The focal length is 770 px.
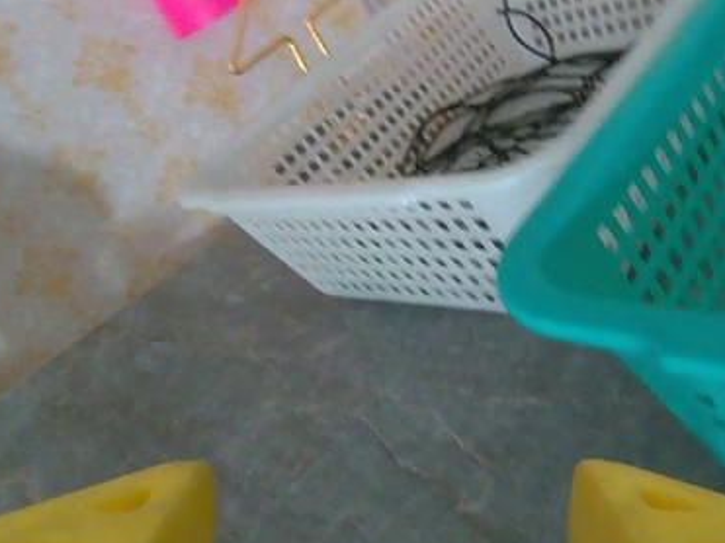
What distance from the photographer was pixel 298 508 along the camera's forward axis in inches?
13.42

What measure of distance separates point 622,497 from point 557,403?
0.792 ft

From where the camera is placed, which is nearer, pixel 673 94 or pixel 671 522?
pixel 671 522

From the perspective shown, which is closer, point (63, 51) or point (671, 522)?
point (671, 522)

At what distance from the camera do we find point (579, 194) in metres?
0.230

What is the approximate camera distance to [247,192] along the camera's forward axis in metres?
0.372

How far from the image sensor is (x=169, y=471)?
0.289 ft

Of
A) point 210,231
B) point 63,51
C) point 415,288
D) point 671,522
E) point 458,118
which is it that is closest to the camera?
point 671,522

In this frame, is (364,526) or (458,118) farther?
(458,118)

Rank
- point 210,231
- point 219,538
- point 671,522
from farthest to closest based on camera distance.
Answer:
point 210,231 > point 219,538 > point 671,522

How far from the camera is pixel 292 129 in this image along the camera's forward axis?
1.625 ft

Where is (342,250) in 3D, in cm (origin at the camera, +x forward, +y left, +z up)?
(38.3, 0.9, 1.1)

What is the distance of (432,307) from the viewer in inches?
16.11

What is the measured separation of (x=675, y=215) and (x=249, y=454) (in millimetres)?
237

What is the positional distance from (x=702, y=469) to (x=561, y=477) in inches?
1.96

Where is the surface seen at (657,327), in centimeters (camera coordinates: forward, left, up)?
(16.8, -6.6, -1.2)

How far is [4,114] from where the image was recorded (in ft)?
2.057

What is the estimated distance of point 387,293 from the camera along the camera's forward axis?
412mm

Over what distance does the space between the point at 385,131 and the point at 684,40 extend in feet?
0.929

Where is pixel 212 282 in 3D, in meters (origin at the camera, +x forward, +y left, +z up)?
(0.576, 0.112, -0.007)

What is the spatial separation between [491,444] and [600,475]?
0.236m

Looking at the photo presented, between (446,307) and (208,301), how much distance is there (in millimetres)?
213

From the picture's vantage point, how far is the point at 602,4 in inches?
21.05
